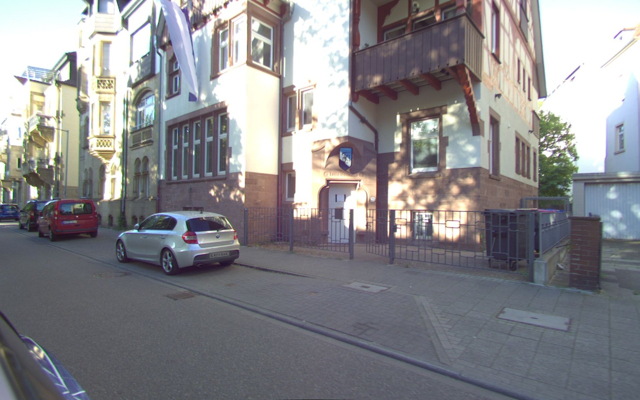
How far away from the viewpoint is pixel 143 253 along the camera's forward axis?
8.25 metres

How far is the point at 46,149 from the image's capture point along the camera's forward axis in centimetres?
3099

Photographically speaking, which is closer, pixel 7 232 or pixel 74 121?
pixel 7 232

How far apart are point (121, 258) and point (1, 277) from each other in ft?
8.10

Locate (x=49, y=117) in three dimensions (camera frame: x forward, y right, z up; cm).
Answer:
(2889, -2310, 691)

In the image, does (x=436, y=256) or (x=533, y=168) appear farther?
(x=533, y=168)

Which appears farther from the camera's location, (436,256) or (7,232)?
(7,232)

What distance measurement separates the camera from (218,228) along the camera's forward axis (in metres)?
7.80

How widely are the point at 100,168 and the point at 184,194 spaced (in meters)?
11.0

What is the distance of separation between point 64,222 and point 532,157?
22.5 m

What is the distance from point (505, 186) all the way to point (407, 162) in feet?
13.0

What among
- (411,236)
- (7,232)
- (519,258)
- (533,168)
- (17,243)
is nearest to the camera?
(519,258)

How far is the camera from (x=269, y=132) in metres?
12.6

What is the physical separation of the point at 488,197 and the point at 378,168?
145 inches

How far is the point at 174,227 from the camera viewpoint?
24.6 feet

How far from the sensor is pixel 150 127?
16784 mm

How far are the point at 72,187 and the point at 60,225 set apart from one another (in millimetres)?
18589

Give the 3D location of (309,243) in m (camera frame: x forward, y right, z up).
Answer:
(11.73, -0.20, -1.52)

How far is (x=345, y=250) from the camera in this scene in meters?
9.92

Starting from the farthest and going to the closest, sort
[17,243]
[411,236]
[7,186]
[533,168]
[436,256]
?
[7,186] → [533,168] → [17,243] → [411,236] → [436,256]

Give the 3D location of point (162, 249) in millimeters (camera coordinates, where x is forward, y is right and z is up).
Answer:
(7573, -3478, -1118)

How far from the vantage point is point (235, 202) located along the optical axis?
11987mm

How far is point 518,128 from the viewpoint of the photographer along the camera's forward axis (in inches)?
565
